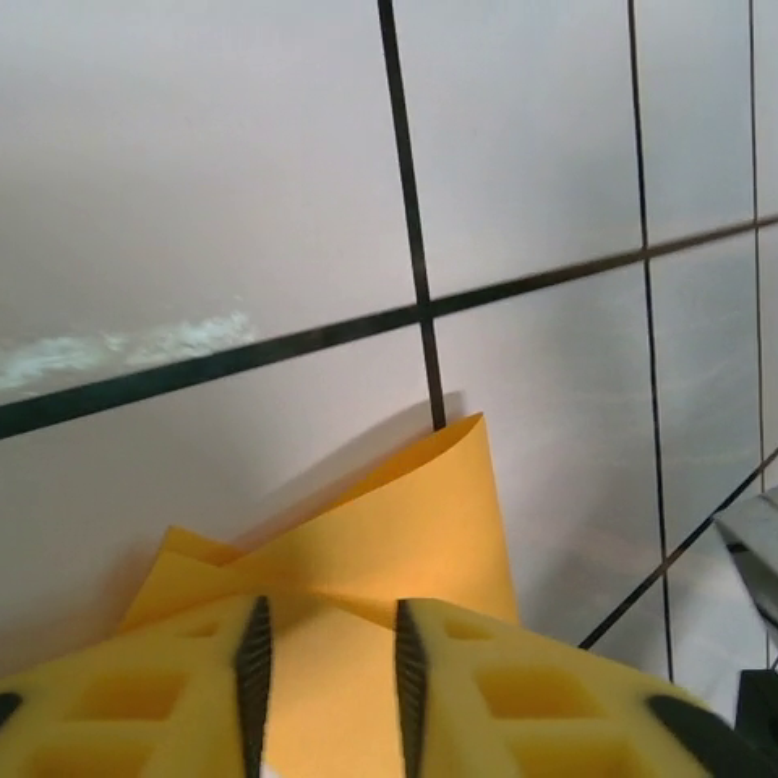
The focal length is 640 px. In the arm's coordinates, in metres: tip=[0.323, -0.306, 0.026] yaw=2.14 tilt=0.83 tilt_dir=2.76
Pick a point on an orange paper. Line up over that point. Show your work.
Orange paper: at (409, 519)
Where the gripper would land: (298, 611)
Error right in the picture ≈ 0.026 m
Error up in the picture ≈ 0.011 m
Picture right, in the arm's axes = (cos(yaw), sin(yaw)) = (cos(2.14), sin(2.14)) = (-0.539, 0.842)
Picture up, in the arm's axes = (-sin(yaw), cos(yaw)) = (-0.842, -0.539)
Move = error right × picture right + error up × picture up = 0.026 × (-0.539, 0.842) + 0.011 × (-0.842, -0.539) = (-0.023, 0.016) m
Target = tip + move = (0.323, -0.306) + (-0.023, 0.016) = (0.300, -0.290) m
Length of the move = √((-0.023)² + 0.016²) = 0.028 m
Lined up to begin with (within 0.02 m)? 0.028 ≥ 0.02, so no
